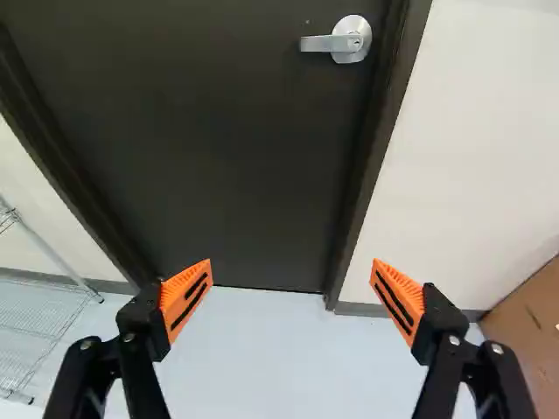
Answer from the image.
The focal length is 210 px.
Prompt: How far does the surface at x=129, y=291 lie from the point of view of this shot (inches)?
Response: Estimated at 42.1 inches.

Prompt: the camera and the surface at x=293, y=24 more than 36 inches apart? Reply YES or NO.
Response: NO

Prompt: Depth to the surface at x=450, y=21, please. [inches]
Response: 13.9 inches or so.

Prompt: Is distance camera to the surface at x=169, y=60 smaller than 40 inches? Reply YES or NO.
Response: YES

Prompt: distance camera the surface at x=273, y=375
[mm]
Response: It's roughly 767 millimeters from the lens.

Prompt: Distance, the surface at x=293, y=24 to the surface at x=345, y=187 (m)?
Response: Close to 0.419 meters.

